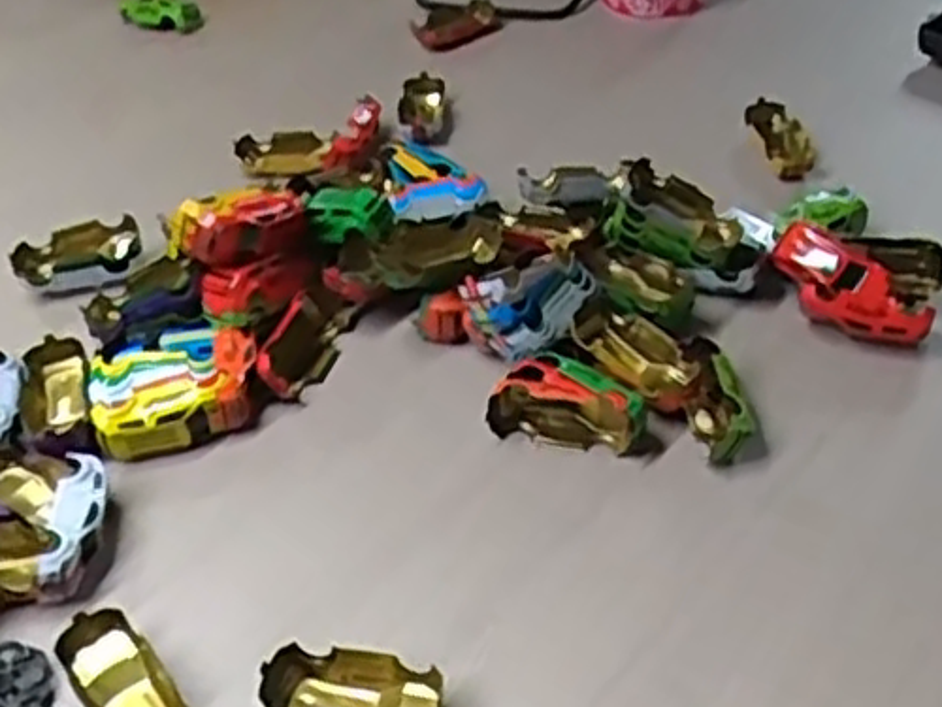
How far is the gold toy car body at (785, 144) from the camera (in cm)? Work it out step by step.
Endpoints: (759, 97), (805, 176)
Real span ≈ 5.4 cm
Span in pixels = √((805 − 759)² + (176 − 97)²) = 91 px
Focal length ≈ 1110 px
Depth = focal length × real span ÷ span in pixels = 1110 × 5.4 ÷ 91 = 65.9 cm
